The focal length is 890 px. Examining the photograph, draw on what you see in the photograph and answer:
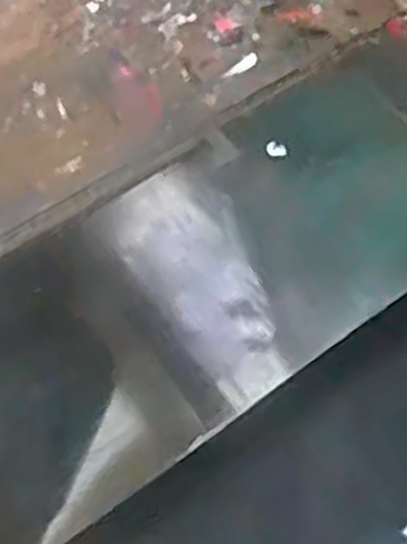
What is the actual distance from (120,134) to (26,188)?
0.235 feet

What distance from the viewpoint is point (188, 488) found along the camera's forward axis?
0.505 m

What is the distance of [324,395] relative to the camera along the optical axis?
0.529 m

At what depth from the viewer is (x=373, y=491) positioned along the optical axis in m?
0.516

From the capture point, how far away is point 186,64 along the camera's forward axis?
627 millimetres

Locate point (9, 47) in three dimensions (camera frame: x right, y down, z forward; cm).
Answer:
(-13.9, -15.9, 62.2)

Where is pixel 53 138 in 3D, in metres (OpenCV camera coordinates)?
(-0.101, -0.090, 0.596)

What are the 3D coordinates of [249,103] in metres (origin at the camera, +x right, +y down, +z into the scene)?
(0.033, -0.121, 0.636)

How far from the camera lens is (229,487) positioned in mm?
506

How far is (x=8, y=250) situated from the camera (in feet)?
1.863

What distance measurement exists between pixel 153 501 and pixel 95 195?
0.198m

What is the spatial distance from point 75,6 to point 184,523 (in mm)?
367

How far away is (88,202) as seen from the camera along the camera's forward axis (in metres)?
0.586

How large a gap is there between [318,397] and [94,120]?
231 millimetres

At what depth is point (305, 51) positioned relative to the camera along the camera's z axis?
2.093 ft

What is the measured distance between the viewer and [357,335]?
1.777ft
